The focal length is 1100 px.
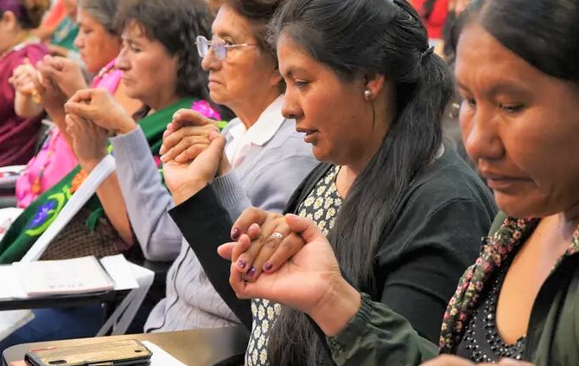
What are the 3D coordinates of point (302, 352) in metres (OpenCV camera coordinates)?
(0.02, 0.25, 1.61)

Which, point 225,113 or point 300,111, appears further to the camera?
point 225,113

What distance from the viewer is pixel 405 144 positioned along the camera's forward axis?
1.68 meters

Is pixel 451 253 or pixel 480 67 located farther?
pixel 451 253

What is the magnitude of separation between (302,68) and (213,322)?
2.24 ft

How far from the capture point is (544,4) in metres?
1.11

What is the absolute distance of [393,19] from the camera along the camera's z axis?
5.64ft

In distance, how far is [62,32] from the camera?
630 centimetres

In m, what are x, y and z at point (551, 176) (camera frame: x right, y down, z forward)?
(0.27, -0.01, 1.14)

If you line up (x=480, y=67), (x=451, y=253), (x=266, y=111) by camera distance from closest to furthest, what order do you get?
(x=480, y=67) < (x=451, y=253) < (x=266, y=111)

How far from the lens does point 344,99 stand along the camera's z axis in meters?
1.71

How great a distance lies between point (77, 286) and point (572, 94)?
142cm

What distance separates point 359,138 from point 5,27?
317cm

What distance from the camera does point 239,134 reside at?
97.5 inches

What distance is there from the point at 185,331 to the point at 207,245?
0.79 ft

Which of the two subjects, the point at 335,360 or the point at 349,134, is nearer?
the point at 335,360

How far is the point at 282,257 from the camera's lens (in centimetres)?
136

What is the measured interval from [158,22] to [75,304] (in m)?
0.94

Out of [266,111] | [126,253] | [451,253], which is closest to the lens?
[451,253]

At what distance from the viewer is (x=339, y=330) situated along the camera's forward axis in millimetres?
1306

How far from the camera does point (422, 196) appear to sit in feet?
5.28

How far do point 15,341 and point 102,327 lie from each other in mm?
216

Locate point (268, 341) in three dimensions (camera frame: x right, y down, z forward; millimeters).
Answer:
(-33, 248, 1718)
